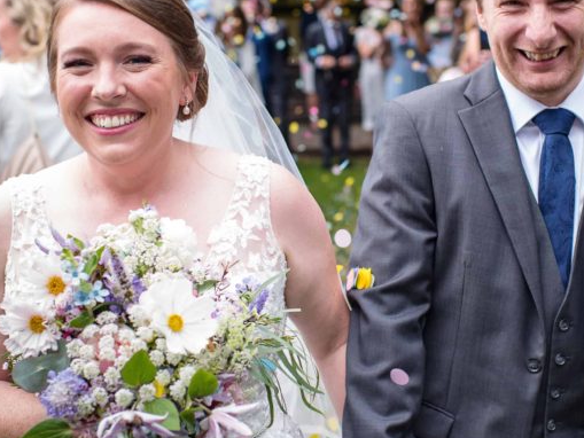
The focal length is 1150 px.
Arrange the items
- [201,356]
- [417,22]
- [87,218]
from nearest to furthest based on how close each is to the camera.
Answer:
[201,356] → [87,218] → [417,22]

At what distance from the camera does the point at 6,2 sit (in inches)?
211

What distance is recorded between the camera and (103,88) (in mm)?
2440

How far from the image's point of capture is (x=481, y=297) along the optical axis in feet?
7.99

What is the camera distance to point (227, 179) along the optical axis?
272 cm

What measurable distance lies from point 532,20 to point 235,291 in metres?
0.84

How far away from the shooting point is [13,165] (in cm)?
535

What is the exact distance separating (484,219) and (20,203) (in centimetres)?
105

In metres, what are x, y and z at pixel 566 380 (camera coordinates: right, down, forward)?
(0.59, 0.35, 2.45)

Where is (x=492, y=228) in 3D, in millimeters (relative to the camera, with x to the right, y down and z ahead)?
(430, 21, 2439)

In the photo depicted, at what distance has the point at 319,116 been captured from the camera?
15275 millimetres

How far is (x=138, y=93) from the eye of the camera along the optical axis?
2.47 meters

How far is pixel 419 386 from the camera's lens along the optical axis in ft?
7.87

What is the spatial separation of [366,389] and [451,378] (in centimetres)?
21

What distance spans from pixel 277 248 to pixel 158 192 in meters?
0.30

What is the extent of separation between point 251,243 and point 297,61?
14748 millimetres

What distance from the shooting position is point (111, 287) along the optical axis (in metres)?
2.21

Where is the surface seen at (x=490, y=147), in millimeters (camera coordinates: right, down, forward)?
(433, -156, 2485)

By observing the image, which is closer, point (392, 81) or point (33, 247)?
point (33, 247)

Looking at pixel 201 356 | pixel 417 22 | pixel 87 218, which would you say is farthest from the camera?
pixel 417 22

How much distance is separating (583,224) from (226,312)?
0.81m

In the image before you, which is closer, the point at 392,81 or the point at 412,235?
the point at 412,235
